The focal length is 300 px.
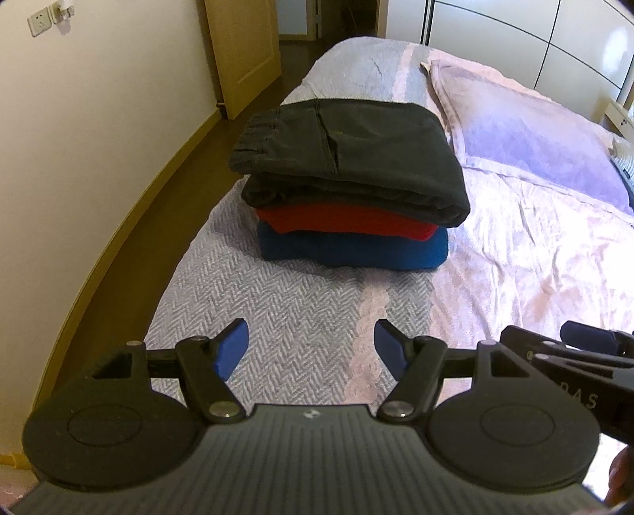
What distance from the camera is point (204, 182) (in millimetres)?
1360

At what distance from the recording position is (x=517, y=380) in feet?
0.20

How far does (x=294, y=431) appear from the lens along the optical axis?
0.06 metres

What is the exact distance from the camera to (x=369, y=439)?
52 mm

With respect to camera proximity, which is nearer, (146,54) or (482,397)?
(482,397)

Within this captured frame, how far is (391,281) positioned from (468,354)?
325 millimetres

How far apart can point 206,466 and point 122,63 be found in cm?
138.8

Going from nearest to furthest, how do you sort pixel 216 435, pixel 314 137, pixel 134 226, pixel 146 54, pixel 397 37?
pixel 216 435
pixel 314 137
pixel 146 54
pixel 134 226
pixel 397 37

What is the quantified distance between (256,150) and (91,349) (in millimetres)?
1197

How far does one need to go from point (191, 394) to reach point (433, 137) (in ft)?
1.29

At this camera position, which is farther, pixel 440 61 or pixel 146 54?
pixel 146 54

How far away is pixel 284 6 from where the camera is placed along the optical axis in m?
1.97

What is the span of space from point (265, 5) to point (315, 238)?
6.121 ft

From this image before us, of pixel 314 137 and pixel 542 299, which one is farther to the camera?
pixel 542 299

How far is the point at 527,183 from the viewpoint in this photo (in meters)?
0.54

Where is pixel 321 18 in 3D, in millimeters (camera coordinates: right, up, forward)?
(63, 2253, 2142)

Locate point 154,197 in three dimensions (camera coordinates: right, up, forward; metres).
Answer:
(-0.810, 0.304, 1.329)

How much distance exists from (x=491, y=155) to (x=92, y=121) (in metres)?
1.33

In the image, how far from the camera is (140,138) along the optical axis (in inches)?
44.20

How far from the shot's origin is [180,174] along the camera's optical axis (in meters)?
1.41

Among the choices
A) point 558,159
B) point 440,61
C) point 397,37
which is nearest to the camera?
point 558,159

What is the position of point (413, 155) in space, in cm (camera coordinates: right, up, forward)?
(11.8, 12.1, 32.6)

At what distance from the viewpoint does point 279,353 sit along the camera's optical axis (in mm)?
352
